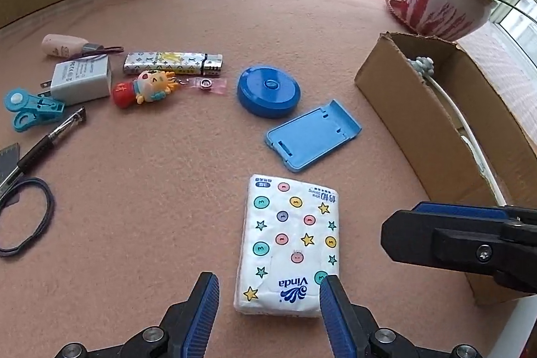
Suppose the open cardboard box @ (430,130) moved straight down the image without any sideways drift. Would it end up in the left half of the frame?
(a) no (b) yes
(a) no
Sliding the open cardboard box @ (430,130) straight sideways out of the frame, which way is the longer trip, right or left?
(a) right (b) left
(b) left
